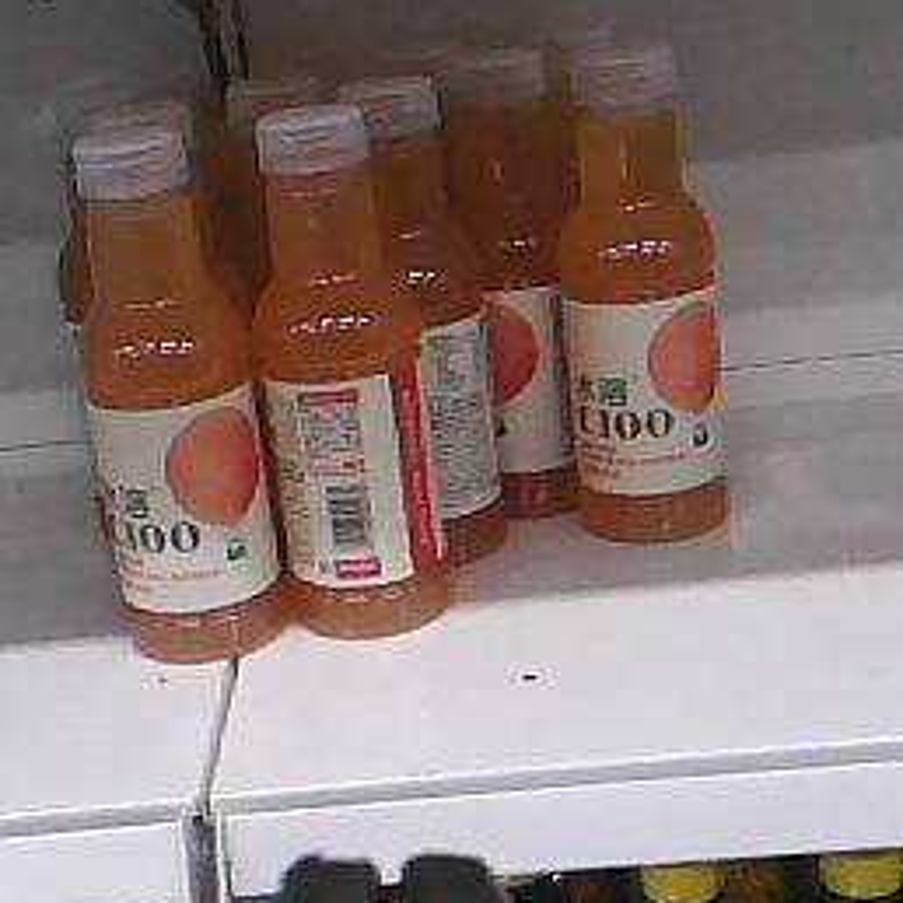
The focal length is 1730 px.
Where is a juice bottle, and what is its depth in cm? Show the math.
Pixel: (638, 236)
Opposite edges: (623, 46), (655, 542)
Apparent size = √((655 − 623)² + (542 − 46)²) = 497 px
Actual size ≈ 19.9 cm
Distance = focal length × actual size ÷ apparent size = 1730 × 19.9 ÷ 497 = 69.3 cm
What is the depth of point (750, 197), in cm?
83.4
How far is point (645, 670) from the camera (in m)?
0.621
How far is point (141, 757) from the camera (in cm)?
60.5
